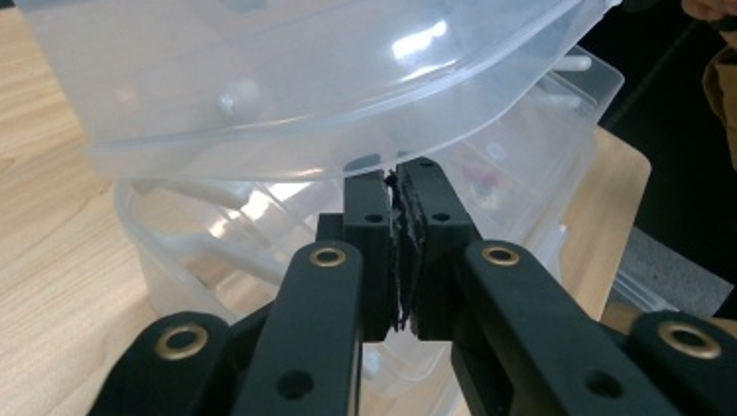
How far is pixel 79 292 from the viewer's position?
26.2 cm

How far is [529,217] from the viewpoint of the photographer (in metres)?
0.420

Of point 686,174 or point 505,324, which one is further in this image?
point 686,174

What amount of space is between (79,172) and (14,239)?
6.5 centimetres

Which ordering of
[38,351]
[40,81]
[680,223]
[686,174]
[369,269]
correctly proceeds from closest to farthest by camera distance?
1. [369,269]
2. [38,351]
3. [40,81]
4. [686,174]
5. [680,223]

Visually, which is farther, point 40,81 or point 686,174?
point 686,174

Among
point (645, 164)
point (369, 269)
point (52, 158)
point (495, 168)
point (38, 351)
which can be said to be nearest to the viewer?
point (369, 269)

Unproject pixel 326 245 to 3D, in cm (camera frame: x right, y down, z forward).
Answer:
(-0.8, 0.7, 7.9)

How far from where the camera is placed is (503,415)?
0.219ft

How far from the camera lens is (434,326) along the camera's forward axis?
0.088 meters

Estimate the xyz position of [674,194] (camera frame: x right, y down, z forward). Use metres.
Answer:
(0.769, -0.035, 1.088)

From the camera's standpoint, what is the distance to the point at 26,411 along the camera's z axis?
220 millimetres

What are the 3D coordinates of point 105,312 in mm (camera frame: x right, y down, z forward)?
(-163, 65, 260)

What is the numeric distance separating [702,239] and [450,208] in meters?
1.342

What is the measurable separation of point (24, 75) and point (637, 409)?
1.523 ft

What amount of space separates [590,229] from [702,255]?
38.76 inches

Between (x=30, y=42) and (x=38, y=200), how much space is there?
187 millimetres

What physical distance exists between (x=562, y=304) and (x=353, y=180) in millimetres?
54

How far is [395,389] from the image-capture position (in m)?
0.283

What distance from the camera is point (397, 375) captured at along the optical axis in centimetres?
28.9

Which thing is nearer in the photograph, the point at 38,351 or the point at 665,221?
the point at 38,351

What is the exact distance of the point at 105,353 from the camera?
0.246 meters

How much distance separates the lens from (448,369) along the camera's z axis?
30.3 cm
